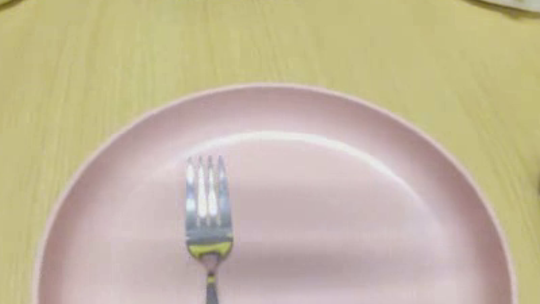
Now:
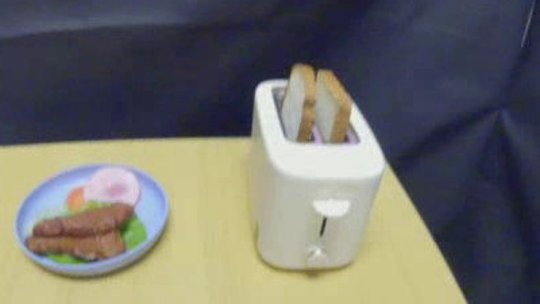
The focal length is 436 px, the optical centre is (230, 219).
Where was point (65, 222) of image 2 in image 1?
out of view
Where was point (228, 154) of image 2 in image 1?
out of view
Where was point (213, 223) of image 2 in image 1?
out of view
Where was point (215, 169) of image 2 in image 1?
out of view
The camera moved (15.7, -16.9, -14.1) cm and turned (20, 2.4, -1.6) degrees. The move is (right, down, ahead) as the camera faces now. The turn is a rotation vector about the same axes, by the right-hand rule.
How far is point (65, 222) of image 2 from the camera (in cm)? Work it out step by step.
Same point in image 1: out of view, so can't triangulate
Depth ≈ 50.2 cm
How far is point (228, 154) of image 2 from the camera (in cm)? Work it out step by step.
Same point in image 1: out of view, so can't triangulate
Depth ≈ 71.3 cm
